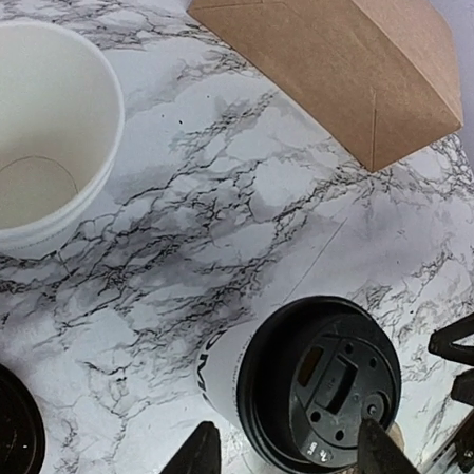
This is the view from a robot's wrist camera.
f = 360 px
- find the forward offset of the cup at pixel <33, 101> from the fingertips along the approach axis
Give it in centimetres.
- Close to 8.6 cm.
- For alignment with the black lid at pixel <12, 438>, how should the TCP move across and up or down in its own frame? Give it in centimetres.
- The gripper should go 16.6 cm left and 7.9 cm down.
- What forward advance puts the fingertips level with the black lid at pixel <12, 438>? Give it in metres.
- Approximately 0.027 m.
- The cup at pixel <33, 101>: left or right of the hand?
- Left!
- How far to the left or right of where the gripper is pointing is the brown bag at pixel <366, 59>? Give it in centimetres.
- 6.8 cm right.
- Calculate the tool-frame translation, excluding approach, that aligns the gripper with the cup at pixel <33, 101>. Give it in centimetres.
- The alignment correction needed for the cup at pixel <33, 101> in the tool frame is 12.2 cm left and 9.7 cm up.
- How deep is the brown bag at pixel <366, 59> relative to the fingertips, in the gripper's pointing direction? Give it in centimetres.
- 25.1 cm more.
